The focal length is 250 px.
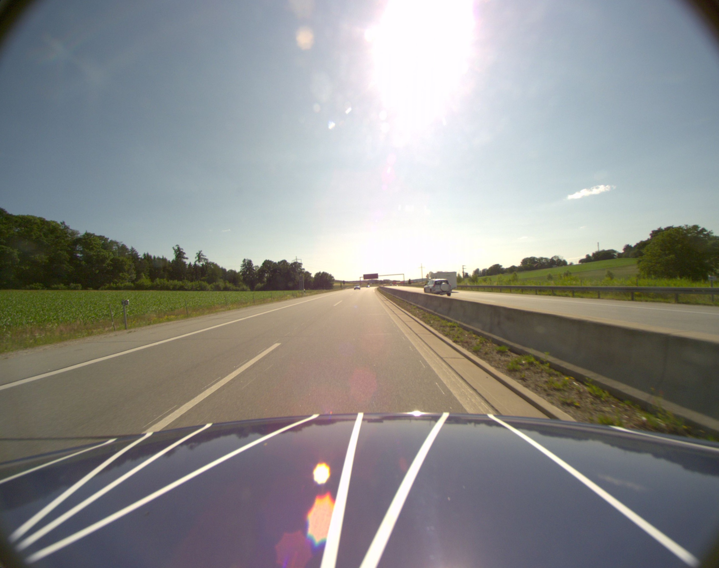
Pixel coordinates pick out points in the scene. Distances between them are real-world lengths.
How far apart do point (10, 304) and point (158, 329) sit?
47.4 m

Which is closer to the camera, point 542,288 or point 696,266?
point 542,288

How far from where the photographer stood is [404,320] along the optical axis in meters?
11.0

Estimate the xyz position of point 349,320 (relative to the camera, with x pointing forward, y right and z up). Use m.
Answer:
(11.62, -0.52, -1.54)

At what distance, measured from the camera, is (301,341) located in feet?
24.8

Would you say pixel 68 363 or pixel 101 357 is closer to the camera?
pixel 68 363

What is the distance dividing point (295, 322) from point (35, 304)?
162ft

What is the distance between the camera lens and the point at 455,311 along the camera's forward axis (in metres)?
8.69

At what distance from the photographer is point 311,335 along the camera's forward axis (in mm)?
8372

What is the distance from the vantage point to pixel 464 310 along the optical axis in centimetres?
794

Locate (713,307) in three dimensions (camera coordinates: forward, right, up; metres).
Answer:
(10.86, 15.15, -0.90)

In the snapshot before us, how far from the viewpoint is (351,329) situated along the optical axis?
9.16m

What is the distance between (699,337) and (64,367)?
48.5 ft

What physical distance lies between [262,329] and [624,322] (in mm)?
12449

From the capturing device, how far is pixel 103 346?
7732 millimetres

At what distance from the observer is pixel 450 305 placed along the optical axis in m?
9.25

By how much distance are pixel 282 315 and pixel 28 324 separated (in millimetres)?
23922

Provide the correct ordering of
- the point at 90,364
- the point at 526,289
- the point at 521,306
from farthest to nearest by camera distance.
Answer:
the point at 526,289 > the point at 521,306 > the point at 90,364

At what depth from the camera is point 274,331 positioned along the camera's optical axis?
9.21 m

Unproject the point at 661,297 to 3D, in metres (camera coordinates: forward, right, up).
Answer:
(14.60, 17.40, -0.59)

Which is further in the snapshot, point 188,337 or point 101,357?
point 188,337

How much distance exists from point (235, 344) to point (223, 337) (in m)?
1.52

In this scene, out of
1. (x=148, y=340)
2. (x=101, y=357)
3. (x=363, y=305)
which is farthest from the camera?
(x=363, y=305)
